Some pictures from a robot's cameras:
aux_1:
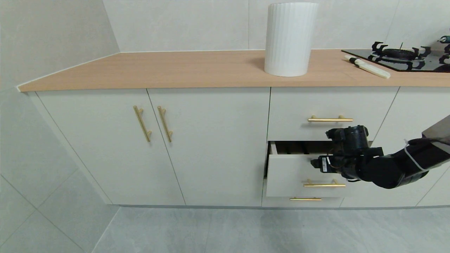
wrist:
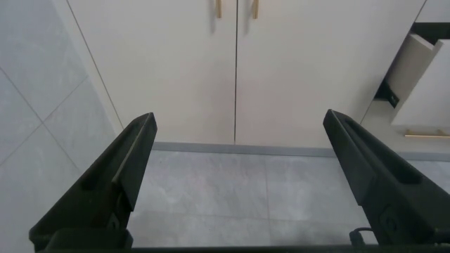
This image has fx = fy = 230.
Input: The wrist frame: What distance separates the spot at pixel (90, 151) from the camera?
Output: approx. 72.1 cm
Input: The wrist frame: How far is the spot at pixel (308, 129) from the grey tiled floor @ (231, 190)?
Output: approx. 37.0 cm
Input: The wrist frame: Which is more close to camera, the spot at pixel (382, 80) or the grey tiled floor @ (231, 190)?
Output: the spot at pixel (382, 80)
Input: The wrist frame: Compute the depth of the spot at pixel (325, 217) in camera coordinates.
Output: approx. 82.0 cm
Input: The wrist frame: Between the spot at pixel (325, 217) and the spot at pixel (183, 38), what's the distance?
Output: approx. 76.6 cm
